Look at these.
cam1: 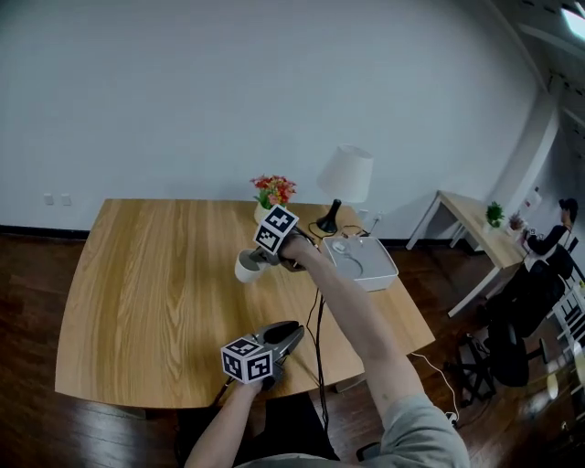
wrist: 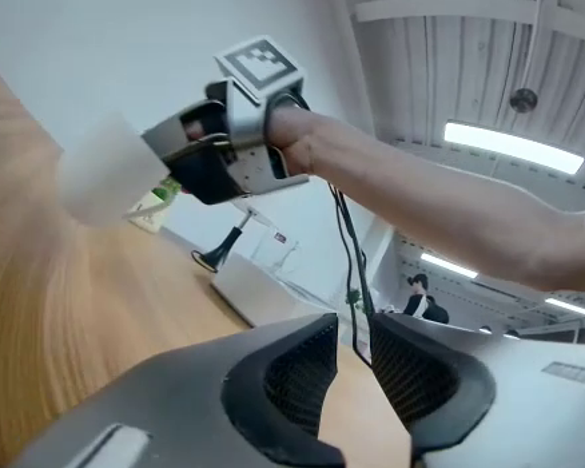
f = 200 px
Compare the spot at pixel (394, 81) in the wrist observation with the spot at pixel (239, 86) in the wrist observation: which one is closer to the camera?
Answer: the spot at pixel (239, 86) in the wrist observation
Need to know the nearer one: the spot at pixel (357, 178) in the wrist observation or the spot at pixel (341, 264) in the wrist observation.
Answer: the spot at pixel (357, 178) in the wrist observation
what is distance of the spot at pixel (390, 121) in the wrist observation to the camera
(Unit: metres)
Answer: 2.01 m
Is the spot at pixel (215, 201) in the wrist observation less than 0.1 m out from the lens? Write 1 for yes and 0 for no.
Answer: 0
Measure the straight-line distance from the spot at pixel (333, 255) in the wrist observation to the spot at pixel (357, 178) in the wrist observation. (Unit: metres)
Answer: 2.41 m
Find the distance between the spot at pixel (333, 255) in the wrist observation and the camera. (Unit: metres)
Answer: 2.51 m
